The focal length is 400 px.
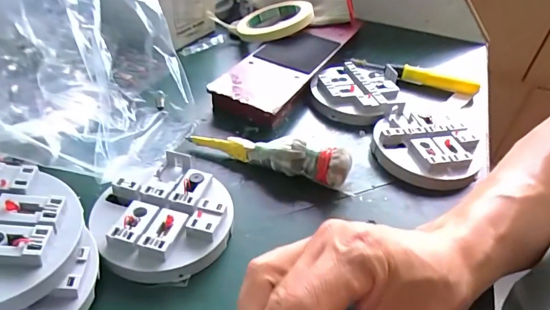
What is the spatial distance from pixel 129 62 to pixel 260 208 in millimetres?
262

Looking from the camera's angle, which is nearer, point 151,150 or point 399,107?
point 151,150

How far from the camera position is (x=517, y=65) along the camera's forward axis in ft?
4.473

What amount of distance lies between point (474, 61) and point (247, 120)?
399 millimetres

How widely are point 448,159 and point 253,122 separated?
7.72 inches

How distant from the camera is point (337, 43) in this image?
53.1 cm

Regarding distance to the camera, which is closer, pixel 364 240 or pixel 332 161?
pixel 364 240

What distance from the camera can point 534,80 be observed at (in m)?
1.391

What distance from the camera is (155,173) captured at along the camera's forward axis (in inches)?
13.21

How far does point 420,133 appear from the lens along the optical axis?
0.400 meters

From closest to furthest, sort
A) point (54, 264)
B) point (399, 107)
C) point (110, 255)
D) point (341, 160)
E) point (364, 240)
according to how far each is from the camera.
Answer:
point (364, 240) → point (54, 264) → point (110, 255) → point (341, 160) → point (399, 107)

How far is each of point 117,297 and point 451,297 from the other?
20.4cm

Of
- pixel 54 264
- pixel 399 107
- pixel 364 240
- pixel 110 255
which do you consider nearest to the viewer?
pixel 364 240

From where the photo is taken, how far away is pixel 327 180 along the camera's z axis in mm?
348

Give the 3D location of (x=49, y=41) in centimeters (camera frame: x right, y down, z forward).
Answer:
(-24.9, -12.5, 44.8)

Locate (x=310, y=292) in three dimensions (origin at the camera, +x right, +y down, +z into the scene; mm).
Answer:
(16, 63, 186)

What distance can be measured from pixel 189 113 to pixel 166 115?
0.024 m

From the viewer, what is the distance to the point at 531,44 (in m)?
1.322

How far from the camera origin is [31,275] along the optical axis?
0.734 ft

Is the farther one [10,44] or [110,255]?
[10,44]

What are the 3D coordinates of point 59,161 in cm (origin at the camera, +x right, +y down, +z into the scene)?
(-17.8, 0.6, 33.6)

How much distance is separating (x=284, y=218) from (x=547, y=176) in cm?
19.3

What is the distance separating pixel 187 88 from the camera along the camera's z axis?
436 mm
